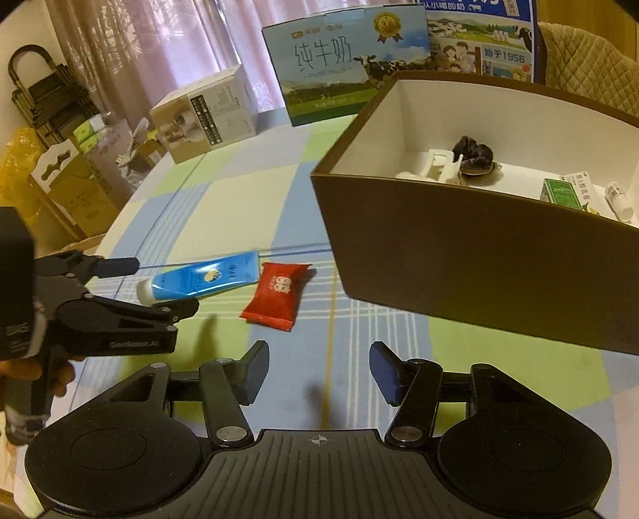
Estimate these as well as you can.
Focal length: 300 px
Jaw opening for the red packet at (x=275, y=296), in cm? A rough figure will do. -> 4 cm
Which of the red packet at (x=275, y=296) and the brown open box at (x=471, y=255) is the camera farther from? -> the red packet
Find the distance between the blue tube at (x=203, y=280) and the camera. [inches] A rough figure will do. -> 12 in
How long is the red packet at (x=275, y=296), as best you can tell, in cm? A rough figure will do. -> 6 cm
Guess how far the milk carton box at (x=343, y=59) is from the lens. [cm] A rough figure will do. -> 40 cm
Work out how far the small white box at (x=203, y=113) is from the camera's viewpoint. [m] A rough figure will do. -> 0.46 m
